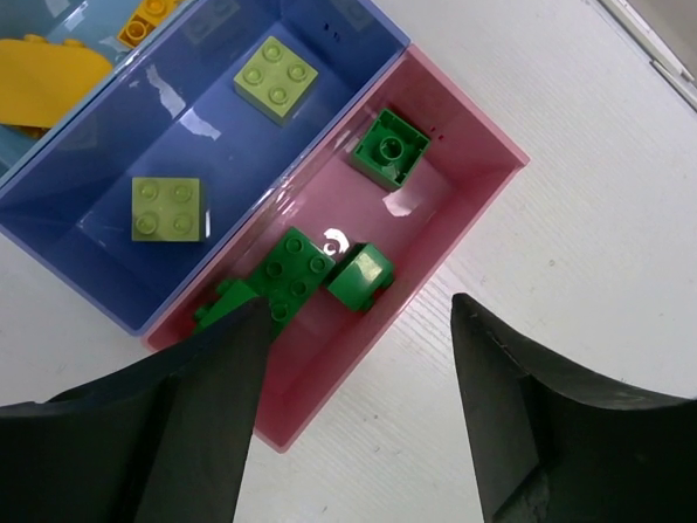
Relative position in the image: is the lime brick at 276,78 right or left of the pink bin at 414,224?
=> left
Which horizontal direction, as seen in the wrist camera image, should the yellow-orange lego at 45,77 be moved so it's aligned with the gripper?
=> right
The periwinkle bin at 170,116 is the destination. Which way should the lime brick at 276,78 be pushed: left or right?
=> left
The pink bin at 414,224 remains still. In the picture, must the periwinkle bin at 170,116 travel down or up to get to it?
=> down
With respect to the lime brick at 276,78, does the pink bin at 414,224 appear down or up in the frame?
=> down
